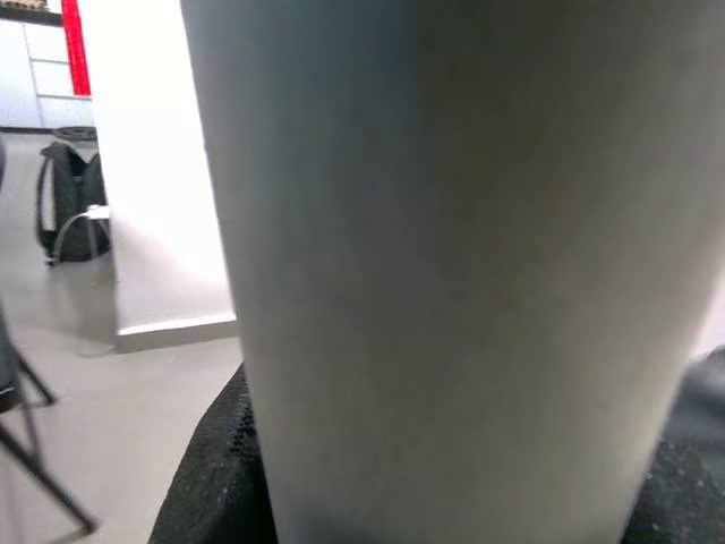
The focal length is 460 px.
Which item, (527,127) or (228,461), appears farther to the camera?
(228,461)

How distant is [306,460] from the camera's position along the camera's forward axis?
0.201 ft

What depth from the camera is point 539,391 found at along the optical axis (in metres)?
0.05

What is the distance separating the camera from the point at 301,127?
0.04 meters

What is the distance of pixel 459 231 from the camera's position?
45 mm

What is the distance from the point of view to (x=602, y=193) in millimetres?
43

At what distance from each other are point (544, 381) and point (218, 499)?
4.4 centimetres

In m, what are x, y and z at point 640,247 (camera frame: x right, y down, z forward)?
(0.028, -0.002, 0.046)

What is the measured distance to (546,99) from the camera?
40mm

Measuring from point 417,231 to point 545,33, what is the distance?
0.067 ft

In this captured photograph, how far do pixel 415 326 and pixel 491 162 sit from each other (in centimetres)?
1.9

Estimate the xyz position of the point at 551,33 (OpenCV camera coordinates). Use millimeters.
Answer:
(16, -20, 38)

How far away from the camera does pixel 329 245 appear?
0.156 ft

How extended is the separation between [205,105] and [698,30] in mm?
49

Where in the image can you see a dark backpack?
[68,215]

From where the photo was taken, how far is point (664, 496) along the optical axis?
0.06 metres
